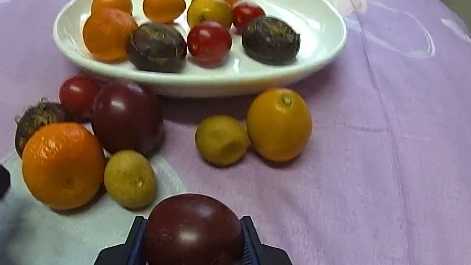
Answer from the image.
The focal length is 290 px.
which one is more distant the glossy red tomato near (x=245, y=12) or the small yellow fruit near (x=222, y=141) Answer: the glossy red tomato
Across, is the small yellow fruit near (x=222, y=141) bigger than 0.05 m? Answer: no
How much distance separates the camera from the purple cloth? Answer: around 0.139 m
